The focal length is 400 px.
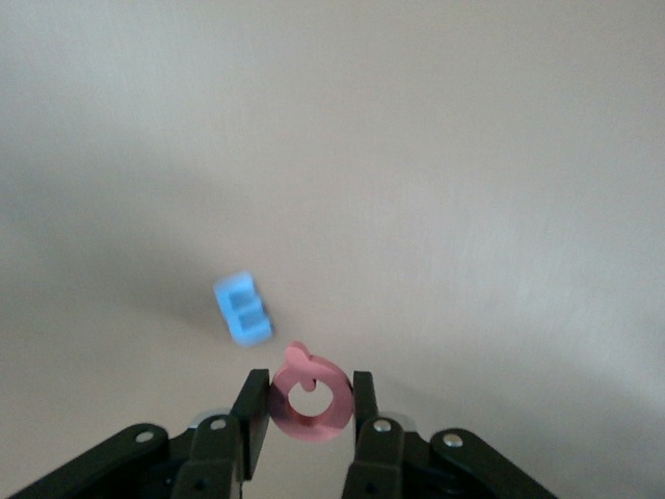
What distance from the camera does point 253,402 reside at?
0.137 m

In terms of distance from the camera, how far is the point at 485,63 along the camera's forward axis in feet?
0.808

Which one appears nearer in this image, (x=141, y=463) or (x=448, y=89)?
(x=141, y=463)

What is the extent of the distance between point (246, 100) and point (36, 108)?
0.119 m

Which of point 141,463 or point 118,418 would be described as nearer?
point 141,463

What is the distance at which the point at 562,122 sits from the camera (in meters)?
0.253

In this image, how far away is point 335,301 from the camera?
25.0 cm

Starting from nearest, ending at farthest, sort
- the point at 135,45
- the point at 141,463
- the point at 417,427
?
the point at 141,463, the point at 135,45, the point at 417,427

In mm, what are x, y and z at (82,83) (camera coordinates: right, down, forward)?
(-145, -98, 229)

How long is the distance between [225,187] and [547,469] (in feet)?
0.922

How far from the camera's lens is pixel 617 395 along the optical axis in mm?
271

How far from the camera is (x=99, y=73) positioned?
0.229 metres

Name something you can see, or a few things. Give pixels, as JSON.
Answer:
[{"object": "red letter", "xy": [308, 398]}]

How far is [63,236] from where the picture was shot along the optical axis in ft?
0.769

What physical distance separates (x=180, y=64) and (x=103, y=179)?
3.16 inches

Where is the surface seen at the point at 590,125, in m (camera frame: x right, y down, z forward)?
(0.162, -0.082, 0.254)

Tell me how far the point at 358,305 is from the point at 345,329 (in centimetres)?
1.7

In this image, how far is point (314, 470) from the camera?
0.846ft
